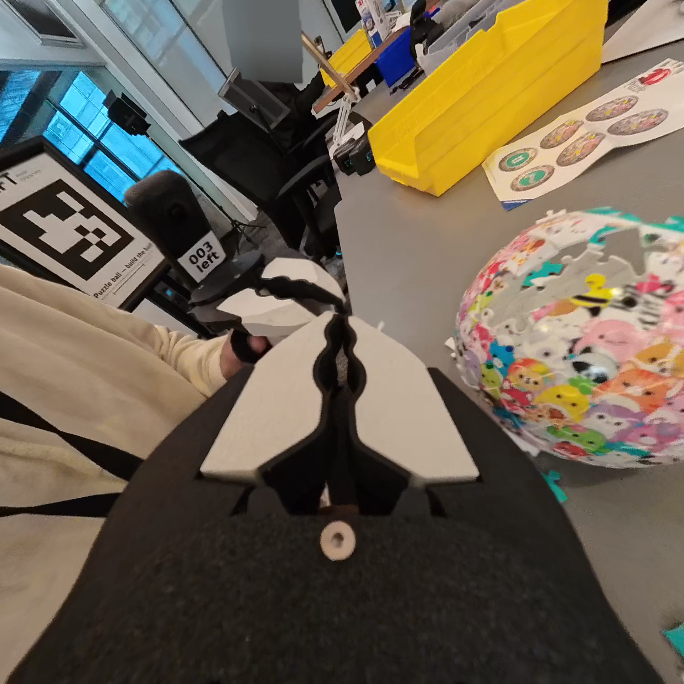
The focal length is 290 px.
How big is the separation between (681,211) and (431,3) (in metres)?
1.82

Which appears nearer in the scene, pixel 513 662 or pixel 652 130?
pixel 513 662

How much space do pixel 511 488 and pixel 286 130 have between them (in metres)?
2.16

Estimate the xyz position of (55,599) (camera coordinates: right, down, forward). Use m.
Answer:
(-0.161, 0.144, 0.161)

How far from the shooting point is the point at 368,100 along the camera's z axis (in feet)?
4.46

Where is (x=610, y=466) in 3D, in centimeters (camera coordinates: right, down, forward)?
(11.9, 5.5, 12.7)

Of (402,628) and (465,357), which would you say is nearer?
(402,628)

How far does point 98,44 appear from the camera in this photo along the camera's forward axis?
3445mm

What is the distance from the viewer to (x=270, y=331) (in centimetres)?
18.4

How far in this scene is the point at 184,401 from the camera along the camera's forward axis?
0.986ft

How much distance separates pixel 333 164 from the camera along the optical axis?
1066 millimetres

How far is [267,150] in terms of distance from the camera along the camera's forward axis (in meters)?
1.46

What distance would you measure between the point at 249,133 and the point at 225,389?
174.9cm

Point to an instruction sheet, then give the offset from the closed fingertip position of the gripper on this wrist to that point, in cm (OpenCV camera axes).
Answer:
(592, 133), offset (28.5, -22.7, 18.4)

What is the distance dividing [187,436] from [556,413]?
5.33 inches

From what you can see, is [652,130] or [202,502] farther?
[652,130]

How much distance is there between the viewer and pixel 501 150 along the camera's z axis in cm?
41.9

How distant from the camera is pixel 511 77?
376mm

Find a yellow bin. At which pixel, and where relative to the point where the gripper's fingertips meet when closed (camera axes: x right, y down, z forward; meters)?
(481, 111), offset (0.191, -0.306, 0.250)
